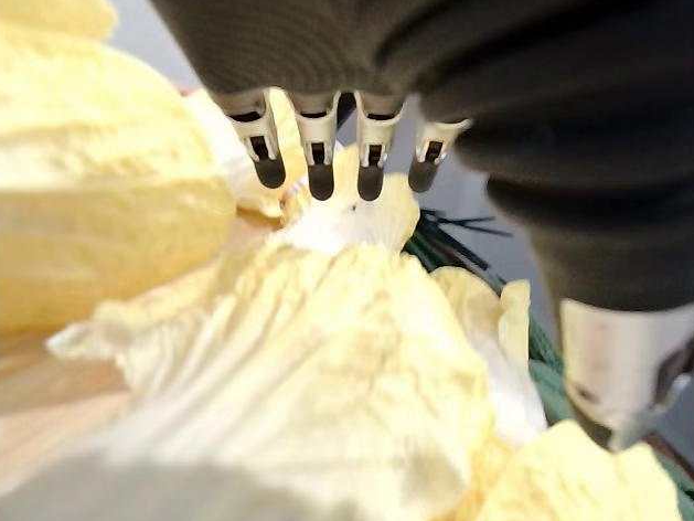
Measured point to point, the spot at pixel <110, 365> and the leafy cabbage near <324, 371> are 2.0 inches apart.
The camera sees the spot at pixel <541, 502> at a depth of 4.3 inches.
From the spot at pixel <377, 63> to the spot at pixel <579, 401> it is 3.1 inches.
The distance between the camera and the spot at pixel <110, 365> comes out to 3.1 inches.
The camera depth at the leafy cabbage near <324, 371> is 3.7 inches.
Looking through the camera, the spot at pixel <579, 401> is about 2.6 inches away.
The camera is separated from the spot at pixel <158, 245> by 4.3 inches.
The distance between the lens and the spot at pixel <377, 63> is 2.6 inches.
